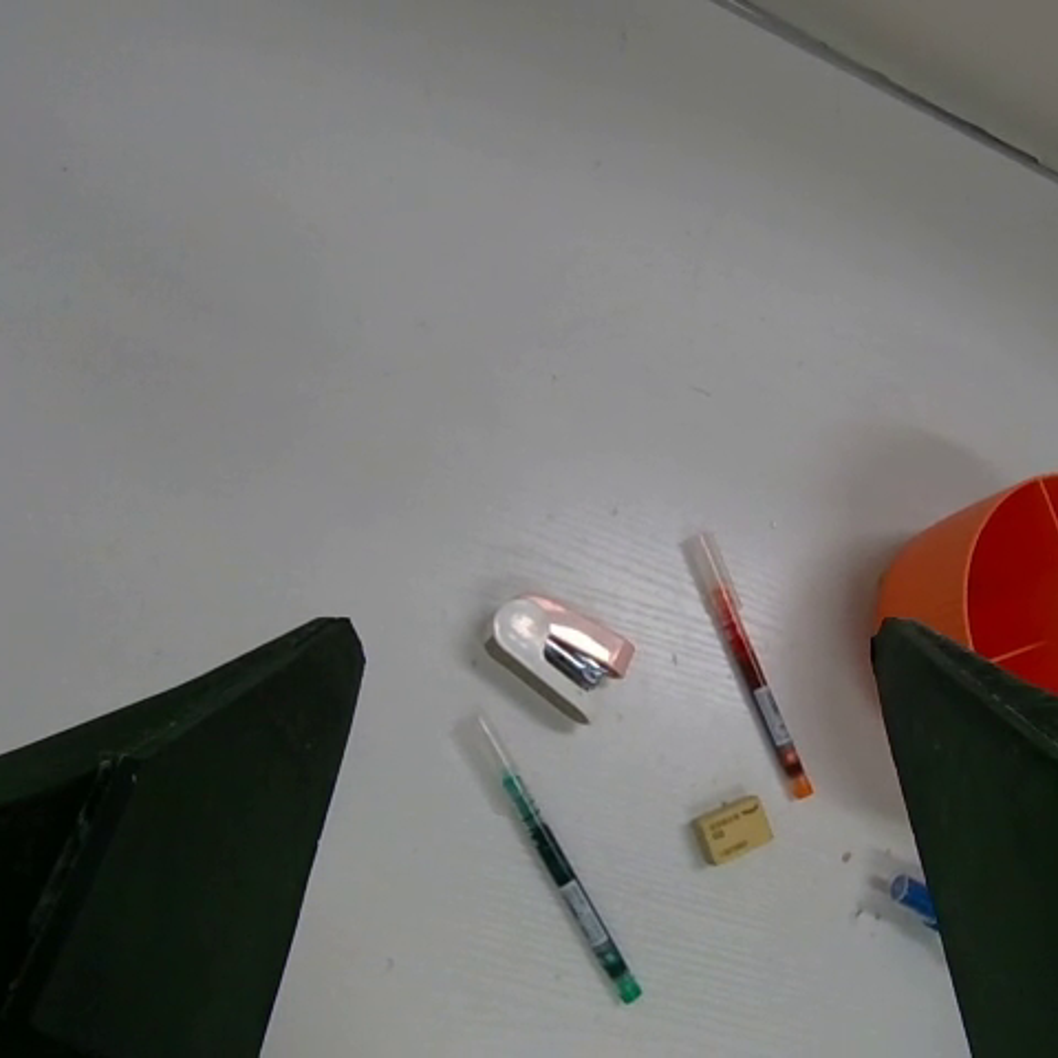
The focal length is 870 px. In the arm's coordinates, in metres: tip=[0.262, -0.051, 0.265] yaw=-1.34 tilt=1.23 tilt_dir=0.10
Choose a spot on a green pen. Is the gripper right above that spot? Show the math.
Green pen: at (578, 902)
Where the gripper would land: (452, 751)
Offset right in the image ≈ 0.058 m
Offset up in the image ≈ -0.064 m
Image right, in the arm's axes = (cos(yaw), sin(yaw)) = (cos(-1.34), sin(-1.34)) = (0.229, -0.973)
Image up, in the arm's axes = (-sin(yaw), cos(yaw)) = (0.973, 0.229)
Move = offset right × image right + offset up × image up = 0.058 × (0.229, -0.973) + (-0.064) × (0.973, 0.229) = (-0.049, -0.071) m
New position = tip + move = (0.262, -0.051) + (-0.049, -0.071) = (0.213, -0.122) m
Distance to move = √((-0.049)² + (-0.071)²) = 0.086 m
Lined up (within 0.02 m)? 0.086 ≥ 0.02, so no
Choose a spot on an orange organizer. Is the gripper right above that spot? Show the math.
Orange organizer: at (1056, 578)
Where the gripper would land: (452, 751)
Offset right in the image ≈ 0.255 m
Offset up in the image ≈ 0.073 m
Image right, in the arm's axes = (cos(yaw), sin(yaw)) = (cos(-1.34), sin(-1.34)) = (0.229, -0.973)
Image up, in the arm's axes = (-sin(yaw), cos(yaw)) = (0.973, 0.229)
Move = offset right × image right + offset up × image up = 0.255 × (0.229, -0.973) + 0.073 × (0.973, 0.229) = (0.129, -0.231) m
New position = tip + move = (0.262, -0.051) + (0.129, -0.231) = (0.391, -0.282) m
Distance to move = √(0.129² + (-0.231)²) = 0.265 m
Lined up (within 0.02 m)? 0.265 ≥ 0.02, so no
